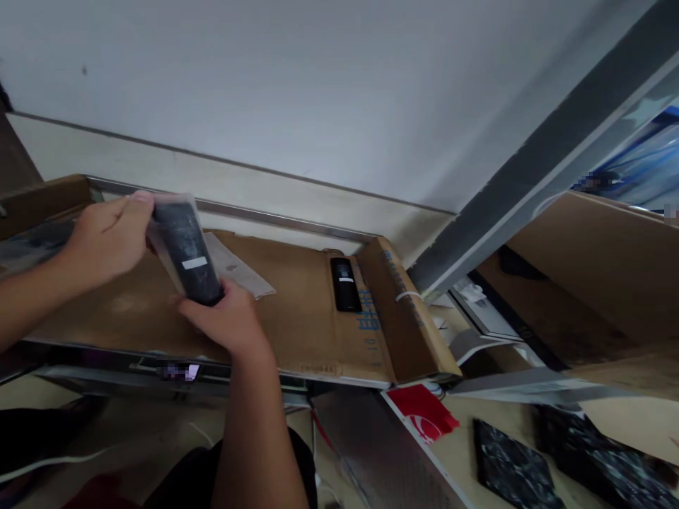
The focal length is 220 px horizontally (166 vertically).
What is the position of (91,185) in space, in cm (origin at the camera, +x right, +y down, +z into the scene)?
(-46.5, -17.4, 32.3)

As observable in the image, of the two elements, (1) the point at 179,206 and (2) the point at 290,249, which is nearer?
(1) the point at 179,206

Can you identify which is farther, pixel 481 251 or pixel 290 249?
pixel 290 249

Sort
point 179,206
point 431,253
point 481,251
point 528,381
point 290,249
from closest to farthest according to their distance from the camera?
point 179,206 → point 481,251 → point 431,253 → point 290,249 → point 528,381

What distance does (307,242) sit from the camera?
0.522 meters

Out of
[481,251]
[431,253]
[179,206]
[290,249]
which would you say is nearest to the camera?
[179,206]

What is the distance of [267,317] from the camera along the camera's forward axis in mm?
325

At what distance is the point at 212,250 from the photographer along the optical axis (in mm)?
392

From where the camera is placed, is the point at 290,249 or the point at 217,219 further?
the point at 290,249

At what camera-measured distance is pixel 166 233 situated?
202 mm

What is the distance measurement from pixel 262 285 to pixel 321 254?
19.6 cm

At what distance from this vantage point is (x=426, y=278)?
423 mm

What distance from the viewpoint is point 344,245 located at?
0.549m

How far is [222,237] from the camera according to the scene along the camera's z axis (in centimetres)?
44.9

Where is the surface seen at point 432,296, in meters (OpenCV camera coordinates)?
(0.153, 0.096, 0.439)

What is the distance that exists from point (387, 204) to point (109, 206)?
0.441 metres

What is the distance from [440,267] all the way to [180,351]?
0.409 meters

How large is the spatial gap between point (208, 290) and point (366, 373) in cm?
25.4

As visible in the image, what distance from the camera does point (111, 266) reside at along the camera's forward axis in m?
0.155

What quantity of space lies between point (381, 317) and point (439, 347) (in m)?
0.113

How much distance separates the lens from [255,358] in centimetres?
22.7

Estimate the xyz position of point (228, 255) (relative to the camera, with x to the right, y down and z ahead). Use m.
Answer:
(-0.216, 0.003, 0.398)

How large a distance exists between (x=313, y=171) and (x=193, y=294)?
1.111 ft
